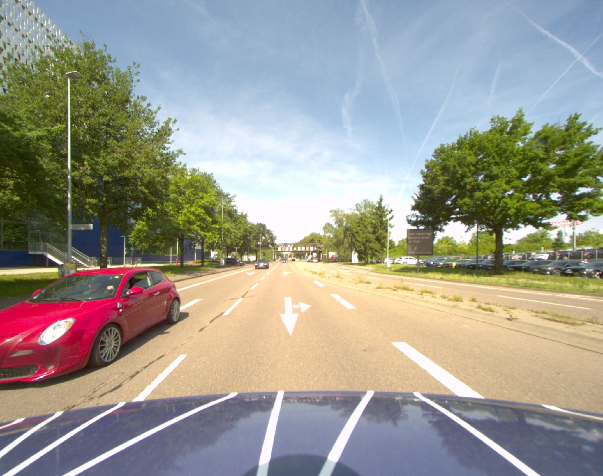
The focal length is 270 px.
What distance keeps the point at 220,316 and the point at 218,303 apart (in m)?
2.12

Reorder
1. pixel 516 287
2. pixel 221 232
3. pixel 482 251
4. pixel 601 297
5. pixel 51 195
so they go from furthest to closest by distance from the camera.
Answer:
pixel 482 251
pixel 221 232
pixel 516 287
pixel 601 297
pixel 51 195

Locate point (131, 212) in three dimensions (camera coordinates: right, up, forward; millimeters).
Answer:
(-12946, 1942, 19339)

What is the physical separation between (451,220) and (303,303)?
24.1 meters

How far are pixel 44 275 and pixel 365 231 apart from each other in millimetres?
52903

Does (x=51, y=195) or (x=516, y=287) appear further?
(x=516, y=287)

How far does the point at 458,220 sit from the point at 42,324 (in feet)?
95.1

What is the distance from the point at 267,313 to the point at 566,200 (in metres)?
27.9

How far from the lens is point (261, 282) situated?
696 inches

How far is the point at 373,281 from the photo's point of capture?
62.1ft

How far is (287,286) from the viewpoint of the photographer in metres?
14.6

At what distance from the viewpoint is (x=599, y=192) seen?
24.2m

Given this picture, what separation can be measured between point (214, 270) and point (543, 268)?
104 feet

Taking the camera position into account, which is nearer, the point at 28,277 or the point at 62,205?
the point at 62,205

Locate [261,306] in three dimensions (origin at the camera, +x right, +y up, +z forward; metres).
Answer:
(-1.45, -2.40, 8.98)

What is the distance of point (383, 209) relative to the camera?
51.6m

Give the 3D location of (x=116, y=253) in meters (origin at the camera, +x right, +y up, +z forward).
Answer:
(-30.50, -2.59, 41.16)

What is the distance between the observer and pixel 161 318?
5.43 m

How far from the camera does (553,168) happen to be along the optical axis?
20433mm

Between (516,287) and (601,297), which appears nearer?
(601,297)

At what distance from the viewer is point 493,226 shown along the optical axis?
82.9ft

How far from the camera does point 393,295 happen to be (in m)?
10.1

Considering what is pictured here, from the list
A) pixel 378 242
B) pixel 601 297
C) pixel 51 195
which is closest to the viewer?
pixel 51 195
